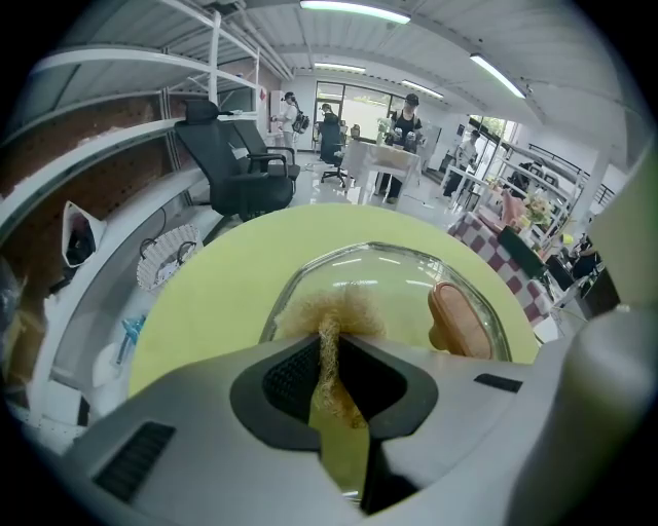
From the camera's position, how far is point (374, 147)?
127.7 centimetres

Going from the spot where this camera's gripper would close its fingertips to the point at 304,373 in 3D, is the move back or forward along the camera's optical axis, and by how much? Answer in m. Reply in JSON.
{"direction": "back", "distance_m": 0.031}

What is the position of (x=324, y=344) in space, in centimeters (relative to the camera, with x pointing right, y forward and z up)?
(-0.4, 9.7, -5.9)

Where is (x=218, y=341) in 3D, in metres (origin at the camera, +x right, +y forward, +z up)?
(-0.106, 0.119, -0.080)

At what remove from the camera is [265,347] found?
77 mm

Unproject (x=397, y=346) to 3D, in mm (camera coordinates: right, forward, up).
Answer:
(36, 74, -48)

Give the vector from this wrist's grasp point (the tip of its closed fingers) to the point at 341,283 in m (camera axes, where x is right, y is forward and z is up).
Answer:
(0.006, 0.077, 0.023)

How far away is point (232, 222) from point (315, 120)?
5000 millimetres

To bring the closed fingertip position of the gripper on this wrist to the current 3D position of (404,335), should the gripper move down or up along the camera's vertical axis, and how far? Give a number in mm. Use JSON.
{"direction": "down", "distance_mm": 29}

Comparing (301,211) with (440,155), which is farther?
(440,155)

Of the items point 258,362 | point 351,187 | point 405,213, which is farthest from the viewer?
point 351,187

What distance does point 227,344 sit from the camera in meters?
0.12

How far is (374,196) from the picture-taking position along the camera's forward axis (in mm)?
2353

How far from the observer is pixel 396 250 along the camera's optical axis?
0.24 meters

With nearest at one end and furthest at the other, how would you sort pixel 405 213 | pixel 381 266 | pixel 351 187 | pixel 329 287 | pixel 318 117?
pixel 329 287 < pixel 381 266 < pixel 405 213 < pixel 351 187 < pixel 318 117

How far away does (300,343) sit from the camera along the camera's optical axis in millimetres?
85

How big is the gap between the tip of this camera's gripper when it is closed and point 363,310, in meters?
0.02

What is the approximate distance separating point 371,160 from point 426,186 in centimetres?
303.6

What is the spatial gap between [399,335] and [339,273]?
100mm

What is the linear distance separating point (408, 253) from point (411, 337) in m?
0.14

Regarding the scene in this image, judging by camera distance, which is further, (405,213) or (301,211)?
(405,213)

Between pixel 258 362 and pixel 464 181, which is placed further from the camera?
pixel 464 181

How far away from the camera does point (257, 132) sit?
4.620 ft

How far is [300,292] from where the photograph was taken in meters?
0.17

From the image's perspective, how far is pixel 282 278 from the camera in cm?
18.1

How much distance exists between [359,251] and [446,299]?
14.3 centimetres

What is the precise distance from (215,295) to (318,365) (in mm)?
139
